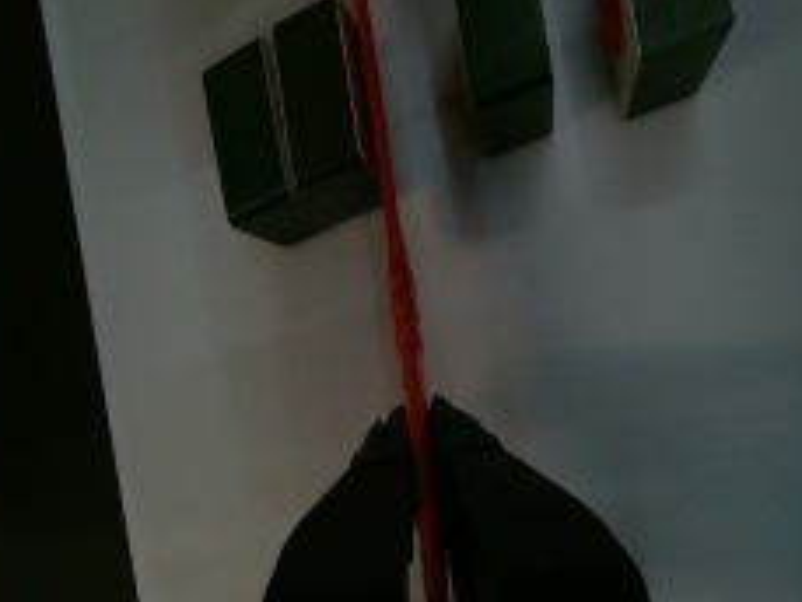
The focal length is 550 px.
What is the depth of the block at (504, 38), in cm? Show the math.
Physical size: about 1.9 cm
Edge pixels: (464, 45), (544, 33)
Size in pixels = sqrt((544 - 464)^2 + (45 - 33)^2) = 81 px
Distance from the camera = focal length * physical size / size in pixels = 550 * 1.9 / 81 = 12.9 cm
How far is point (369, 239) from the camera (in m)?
0.183
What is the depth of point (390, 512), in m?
0.092
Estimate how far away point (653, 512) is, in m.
0.164
